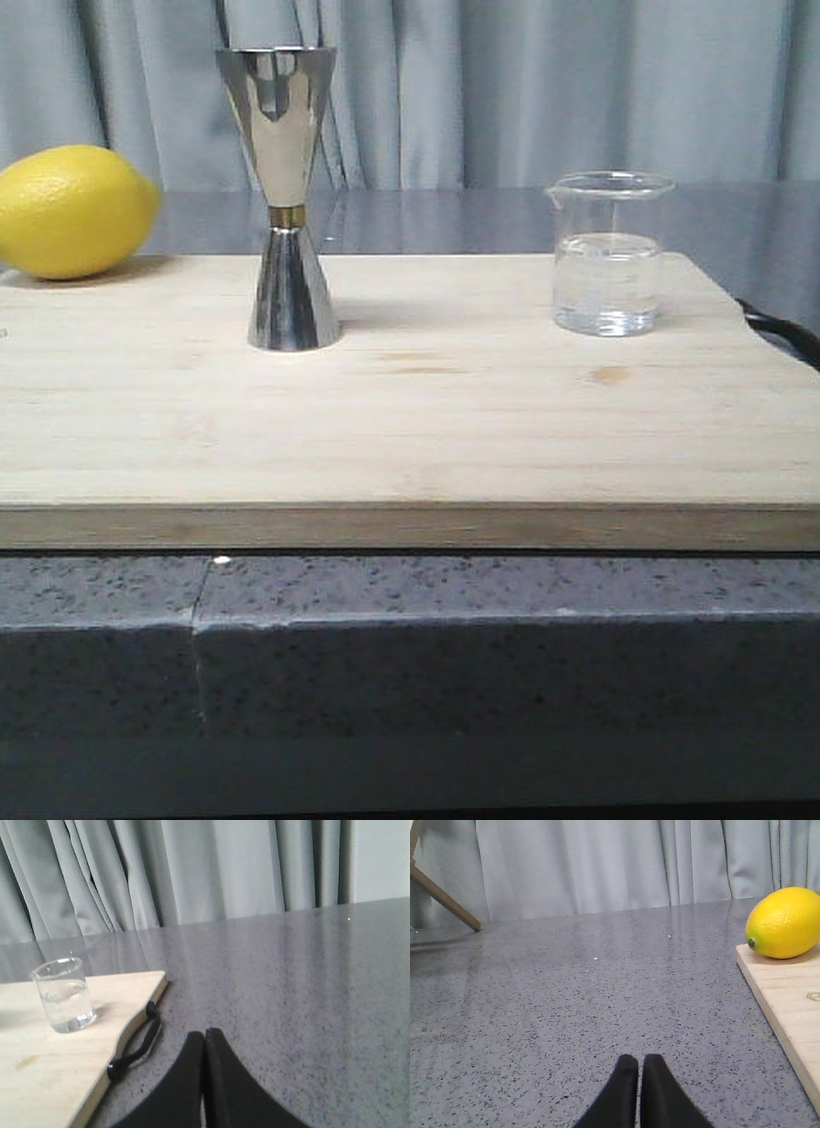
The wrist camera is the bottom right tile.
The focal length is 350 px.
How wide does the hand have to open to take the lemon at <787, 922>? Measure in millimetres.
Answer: 80 mm
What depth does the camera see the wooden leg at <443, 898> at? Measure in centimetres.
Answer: 58.7 cm
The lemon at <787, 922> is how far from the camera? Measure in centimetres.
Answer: 33.4 cm
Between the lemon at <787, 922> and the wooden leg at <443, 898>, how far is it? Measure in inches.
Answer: 21.0 in
